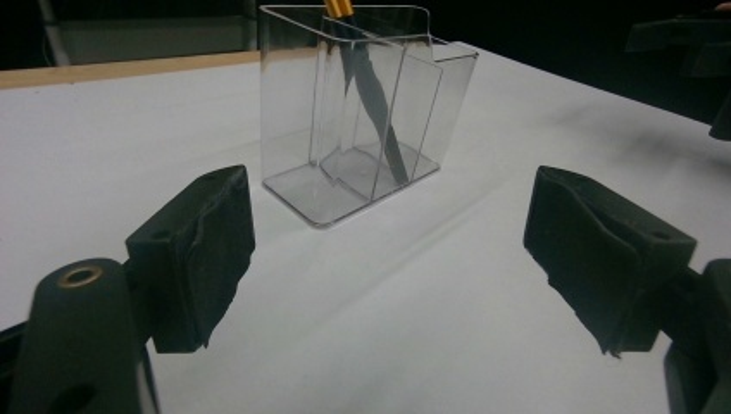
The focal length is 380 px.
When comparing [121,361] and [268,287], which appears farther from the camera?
[268,287]

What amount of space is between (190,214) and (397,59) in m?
0.14

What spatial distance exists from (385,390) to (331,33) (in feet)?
0.59

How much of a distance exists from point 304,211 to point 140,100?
0.19 meters

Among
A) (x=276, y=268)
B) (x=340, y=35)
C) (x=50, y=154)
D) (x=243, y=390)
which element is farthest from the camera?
(x=50, y=154)

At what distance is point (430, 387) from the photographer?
0.14m

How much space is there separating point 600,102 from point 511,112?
181 millimetres

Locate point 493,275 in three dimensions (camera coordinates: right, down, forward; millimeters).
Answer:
(70, 37, 202)

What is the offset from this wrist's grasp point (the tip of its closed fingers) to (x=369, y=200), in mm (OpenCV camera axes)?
(-2, 1, 125)

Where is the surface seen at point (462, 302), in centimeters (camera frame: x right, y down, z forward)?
(4.8, 4.7, 18.3)

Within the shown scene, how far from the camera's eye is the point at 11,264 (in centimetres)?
16.0

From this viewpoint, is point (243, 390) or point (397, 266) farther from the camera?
point (397, 266)

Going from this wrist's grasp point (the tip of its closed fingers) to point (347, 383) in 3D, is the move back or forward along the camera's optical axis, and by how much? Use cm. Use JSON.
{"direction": "forward", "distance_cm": 3.3}

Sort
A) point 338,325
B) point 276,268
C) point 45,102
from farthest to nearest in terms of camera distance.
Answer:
point 45,102 → point 276,268 → point 338,325

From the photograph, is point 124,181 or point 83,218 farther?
point 124,181

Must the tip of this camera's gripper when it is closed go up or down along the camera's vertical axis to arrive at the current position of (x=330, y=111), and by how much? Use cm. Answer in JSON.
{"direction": "up", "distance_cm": 4.0}

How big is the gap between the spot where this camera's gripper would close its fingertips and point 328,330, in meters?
0.08

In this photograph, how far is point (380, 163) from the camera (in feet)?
0.68

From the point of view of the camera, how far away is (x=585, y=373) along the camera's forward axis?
0.16 metres

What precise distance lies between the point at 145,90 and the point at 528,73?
523 mm

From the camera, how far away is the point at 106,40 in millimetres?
1393

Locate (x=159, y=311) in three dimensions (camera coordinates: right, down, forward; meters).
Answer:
(-0.040, 0.020, 0.073)

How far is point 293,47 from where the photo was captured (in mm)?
170

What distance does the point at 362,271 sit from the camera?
0.19 m

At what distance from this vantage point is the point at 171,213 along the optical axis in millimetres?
77

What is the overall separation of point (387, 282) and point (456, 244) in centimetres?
5.6

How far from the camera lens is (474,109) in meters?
0.41
